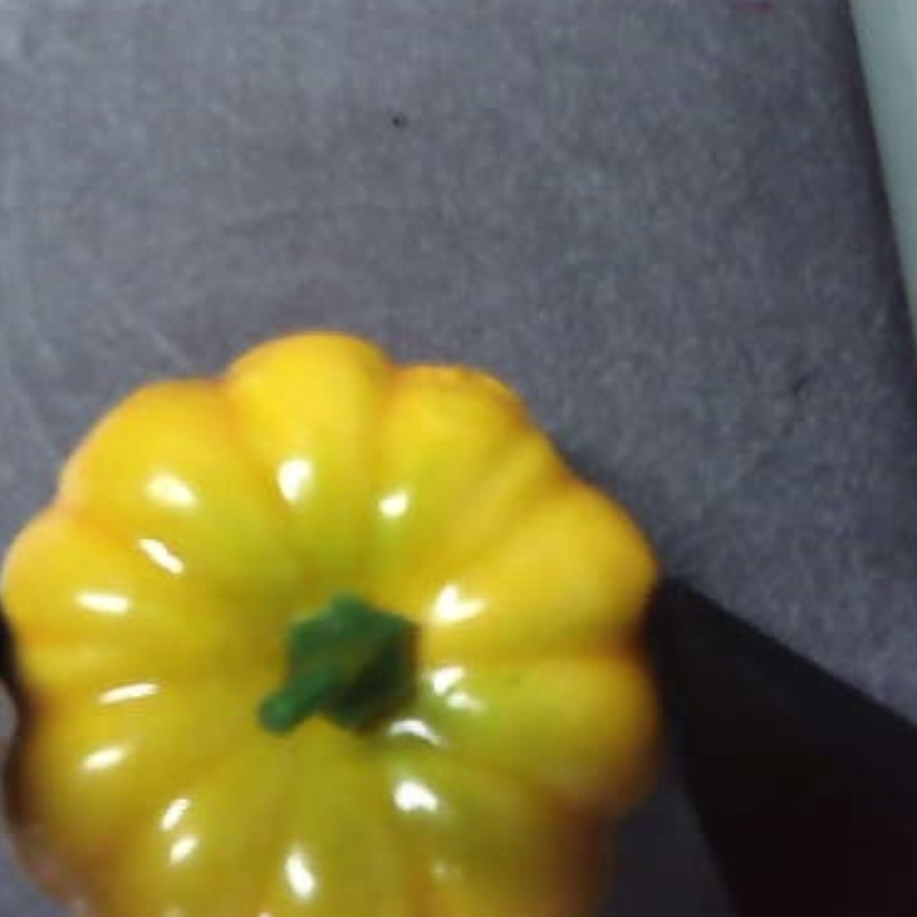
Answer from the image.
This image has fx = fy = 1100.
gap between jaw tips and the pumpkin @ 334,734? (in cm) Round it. About 2 centimeters straight-line.
